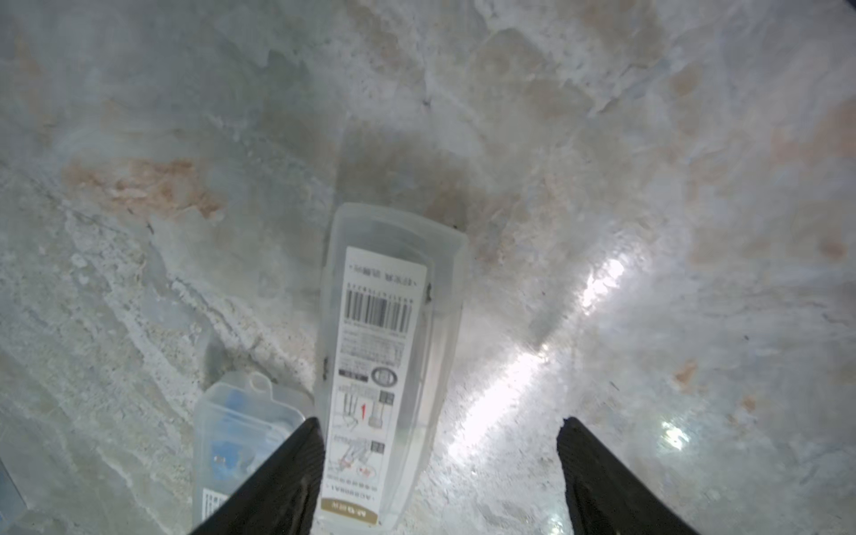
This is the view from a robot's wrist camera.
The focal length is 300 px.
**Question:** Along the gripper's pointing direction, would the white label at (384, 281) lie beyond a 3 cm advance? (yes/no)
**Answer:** No

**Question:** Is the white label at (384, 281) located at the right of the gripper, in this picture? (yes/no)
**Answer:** No

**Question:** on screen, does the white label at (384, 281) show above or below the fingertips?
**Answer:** Above

